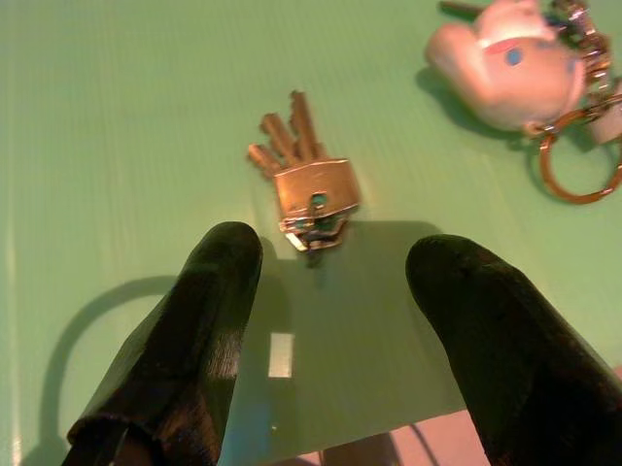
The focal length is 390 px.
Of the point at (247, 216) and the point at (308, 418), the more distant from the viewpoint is the point at (247, 216).
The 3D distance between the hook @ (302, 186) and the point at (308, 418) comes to 7.4 centimeters.
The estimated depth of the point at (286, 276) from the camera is 13.2 centimeters.
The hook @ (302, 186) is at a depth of 13.3 centimeters.
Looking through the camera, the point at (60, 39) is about 16.7 centimeters away.
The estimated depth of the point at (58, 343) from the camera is 13.1 centimeters.
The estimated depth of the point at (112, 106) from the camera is 15.7 centimeters.
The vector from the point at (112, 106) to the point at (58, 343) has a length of 9.2 centimeters.
